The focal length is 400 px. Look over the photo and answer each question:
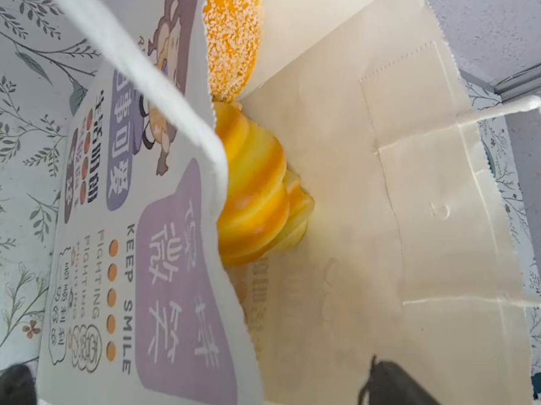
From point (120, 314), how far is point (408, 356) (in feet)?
0.45

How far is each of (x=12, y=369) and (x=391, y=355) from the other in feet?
0.58

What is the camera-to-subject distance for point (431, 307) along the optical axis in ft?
0.69

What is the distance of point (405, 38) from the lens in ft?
0.67

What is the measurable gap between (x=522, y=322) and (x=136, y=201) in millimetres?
167

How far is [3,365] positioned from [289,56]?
0.29m

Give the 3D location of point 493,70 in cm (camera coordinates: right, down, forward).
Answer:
(42.8, -24.9, 84.4)

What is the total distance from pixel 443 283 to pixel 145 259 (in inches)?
5.47

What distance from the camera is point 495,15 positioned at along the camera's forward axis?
702 mm

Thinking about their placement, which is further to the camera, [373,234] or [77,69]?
[77,69]

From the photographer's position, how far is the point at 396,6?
0.20m

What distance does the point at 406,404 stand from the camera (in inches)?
3.45

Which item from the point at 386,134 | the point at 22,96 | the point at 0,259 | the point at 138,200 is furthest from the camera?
the point at 22,96

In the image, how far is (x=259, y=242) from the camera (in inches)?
8.37

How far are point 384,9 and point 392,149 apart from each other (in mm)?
68

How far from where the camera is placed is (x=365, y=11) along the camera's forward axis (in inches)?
8.45

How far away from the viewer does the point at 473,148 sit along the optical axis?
0.20 m

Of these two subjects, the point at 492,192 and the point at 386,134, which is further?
the point at 386,134

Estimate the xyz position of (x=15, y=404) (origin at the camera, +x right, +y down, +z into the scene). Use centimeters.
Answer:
(-5.3, 3.9, 8.0)

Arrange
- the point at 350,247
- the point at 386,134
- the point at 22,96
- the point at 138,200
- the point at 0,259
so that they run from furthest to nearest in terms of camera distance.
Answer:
1. the point at 22,96
2. the point at 0,259
3. the point at 350,247
4. the point at 386,134
5. the point at 138,200

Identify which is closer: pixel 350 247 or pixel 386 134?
pixel 386 134

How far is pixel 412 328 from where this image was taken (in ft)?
0.70

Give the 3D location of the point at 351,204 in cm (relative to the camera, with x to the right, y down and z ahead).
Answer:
(4.5, 0.0, 24.6)
